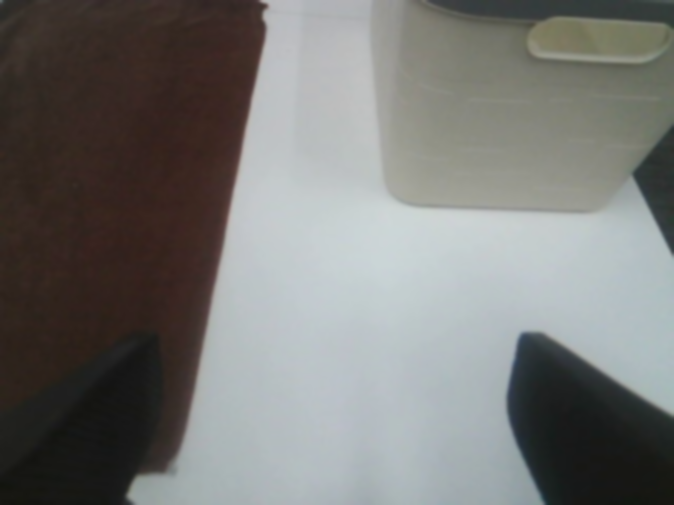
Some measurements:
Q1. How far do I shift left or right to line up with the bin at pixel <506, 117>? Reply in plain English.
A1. To line the gripper up with the bin at pixel <506, 117>, it needs to move 13.1 centimetres to the right.

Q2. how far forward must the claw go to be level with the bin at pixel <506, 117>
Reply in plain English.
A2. The bin at pixel <506, 117> lies ahead of the gripper tips, along the gripper axis, by 29.3 centimetres.

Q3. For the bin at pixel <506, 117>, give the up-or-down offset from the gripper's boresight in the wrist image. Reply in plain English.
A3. From the hand camera's perspective, the bin at pixel <506, 117> is offset from the gripper centerline by 1.3 centimetres up.

